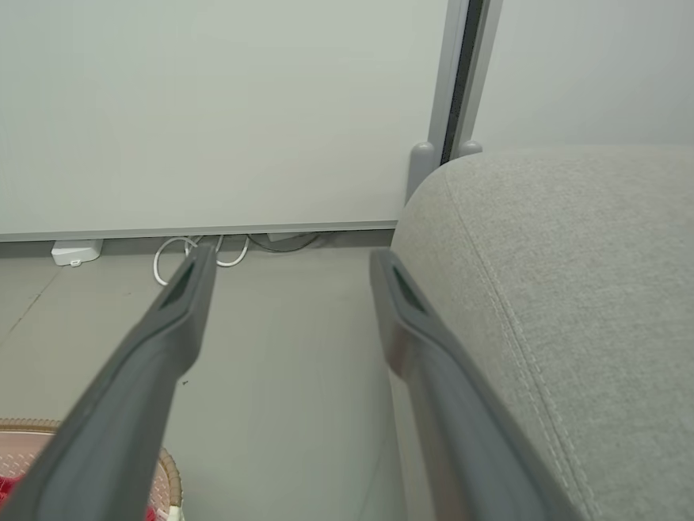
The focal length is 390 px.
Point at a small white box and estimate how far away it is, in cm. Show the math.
Pixel: (71, 251)
Opposite edges: (51, 254), (100, 252)
Size in pixels = √((100 - 51)² + (254 - 252)²) = 49 px
True size ≈ 9.8 cm
Distance = focal length · true size / size in pixels = 390 · 9.8 / 49 = 78.0 cm
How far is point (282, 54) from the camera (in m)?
0.58
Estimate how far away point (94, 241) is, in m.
0.84
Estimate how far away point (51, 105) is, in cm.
62.9
